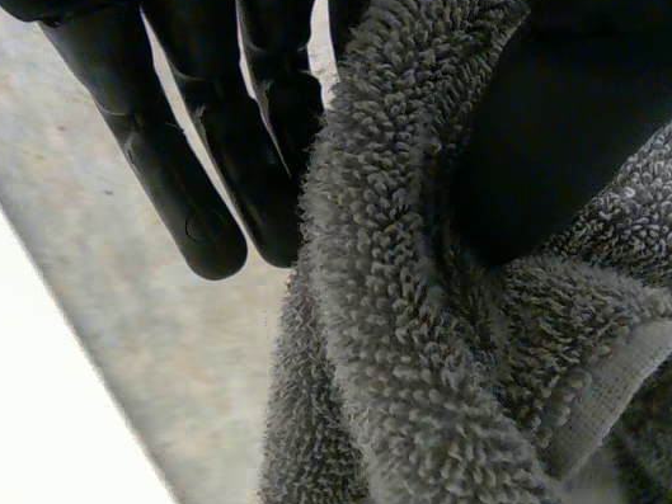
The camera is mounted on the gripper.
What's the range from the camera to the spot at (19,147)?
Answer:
24.6 in
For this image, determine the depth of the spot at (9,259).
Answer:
23.7 in
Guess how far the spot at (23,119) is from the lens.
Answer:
24.4 in
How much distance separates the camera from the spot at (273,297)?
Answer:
26.4 in
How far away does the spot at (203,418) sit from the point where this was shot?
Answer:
26.8 in
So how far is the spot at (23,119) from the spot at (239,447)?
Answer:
19.9 in
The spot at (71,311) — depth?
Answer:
25.6 in
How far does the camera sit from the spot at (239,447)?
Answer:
27.1 in
